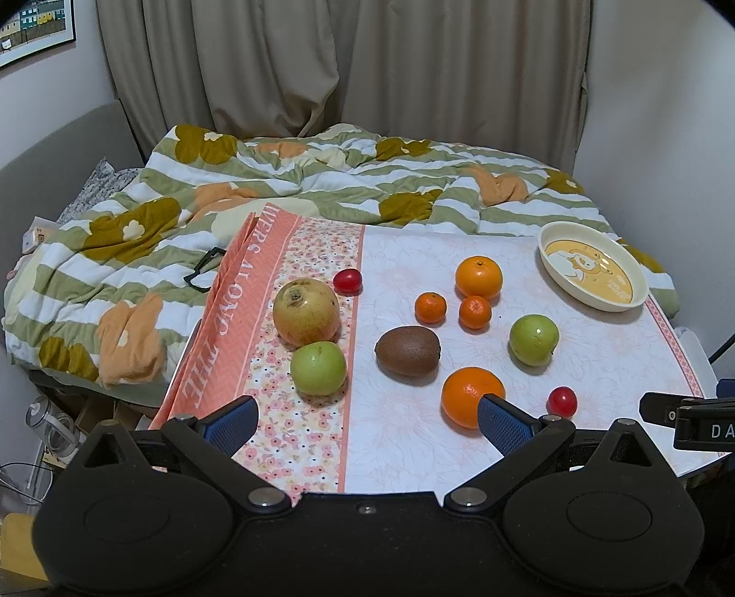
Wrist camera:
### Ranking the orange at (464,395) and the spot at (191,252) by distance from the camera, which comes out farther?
spot at (191,252)

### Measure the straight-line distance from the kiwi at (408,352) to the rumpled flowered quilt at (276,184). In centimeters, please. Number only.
84.6

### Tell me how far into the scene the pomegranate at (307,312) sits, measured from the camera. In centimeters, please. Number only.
32.8

